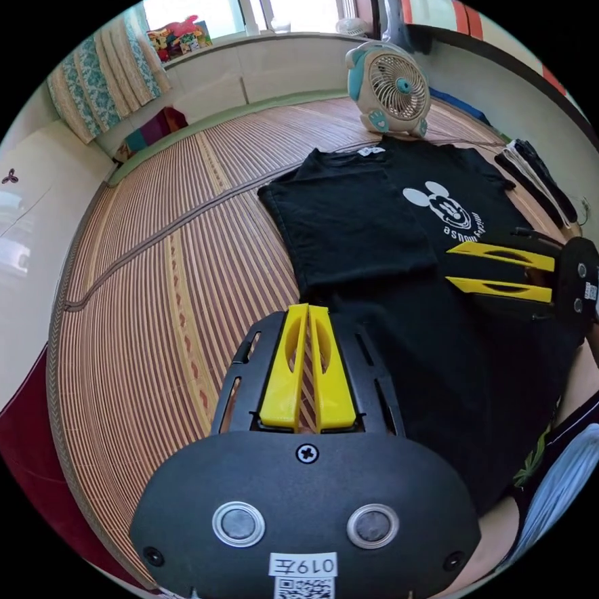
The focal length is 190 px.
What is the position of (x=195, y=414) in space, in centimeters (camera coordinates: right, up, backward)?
(-15.3, -16.6, -22.3)

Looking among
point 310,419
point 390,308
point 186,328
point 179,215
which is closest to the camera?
point 310,419

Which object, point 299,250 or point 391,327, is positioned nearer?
point 391,327

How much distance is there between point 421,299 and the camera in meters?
0.24

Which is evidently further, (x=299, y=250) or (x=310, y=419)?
(x=299, y=250)

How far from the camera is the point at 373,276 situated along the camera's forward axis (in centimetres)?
25.4

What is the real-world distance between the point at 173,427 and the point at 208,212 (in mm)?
438

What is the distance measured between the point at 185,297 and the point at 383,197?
16.24 inches

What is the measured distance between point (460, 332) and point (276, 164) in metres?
0.55

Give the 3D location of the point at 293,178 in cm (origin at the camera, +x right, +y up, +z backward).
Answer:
(-1.4, 27.2, -38.1)

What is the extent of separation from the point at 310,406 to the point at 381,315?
147mm

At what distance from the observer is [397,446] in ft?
0.14

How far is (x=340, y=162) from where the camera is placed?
388 millimetres

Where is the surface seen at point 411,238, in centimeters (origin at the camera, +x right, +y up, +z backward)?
(18.3, 10.1, -27.2)

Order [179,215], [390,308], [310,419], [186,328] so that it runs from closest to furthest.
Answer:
1. [310,419]
2. [390,308]
3. [186,328]
4. [179,215]

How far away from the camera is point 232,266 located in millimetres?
314

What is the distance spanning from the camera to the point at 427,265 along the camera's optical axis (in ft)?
0.82

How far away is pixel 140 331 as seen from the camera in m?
0.29

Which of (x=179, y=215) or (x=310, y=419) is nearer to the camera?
(x=310, y=419)

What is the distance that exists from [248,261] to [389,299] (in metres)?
0.23

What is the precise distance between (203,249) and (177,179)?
1.342 ft

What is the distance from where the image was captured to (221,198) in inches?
16.04

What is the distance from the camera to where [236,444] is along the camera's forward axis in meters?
0.05
